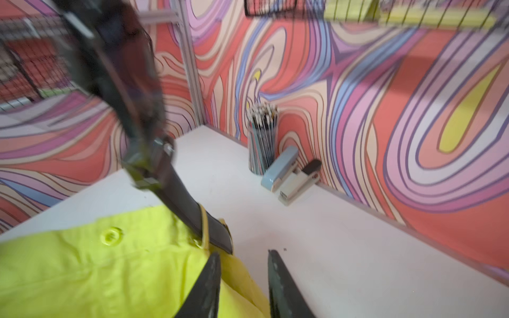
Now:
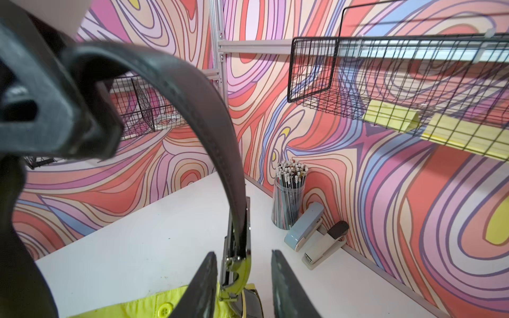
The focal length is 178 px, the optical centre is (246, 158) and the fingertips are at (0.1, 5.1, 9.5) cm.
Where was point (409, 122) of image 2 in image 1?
[368, 5]
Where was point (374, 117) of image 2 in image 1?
[336, 8]
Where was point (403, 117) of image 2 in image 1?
[362, 1]
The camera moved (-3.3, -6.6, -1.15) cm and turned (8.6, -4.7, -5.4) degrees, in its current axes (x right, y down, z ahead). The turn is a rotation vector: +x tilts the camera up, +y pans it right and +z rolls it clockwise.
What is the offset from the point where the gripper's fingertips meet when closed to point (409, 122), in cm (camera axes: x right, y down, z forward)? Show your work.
Same point in image 1: (368, 5)
Lens distortion: small, but non-square pixels can throw off triangulation
Depth: about 19.9 cm
Right of the camera: about 18.3 cm
Down from the camera: about -3.8 cm
Offset = (right, down, depth) - fingertips = (18.3, -3.8, 19.9) - (0.1, 5.1, 9.5) = (18.2, -8.9, 10.4) cm
Between the fingers? no
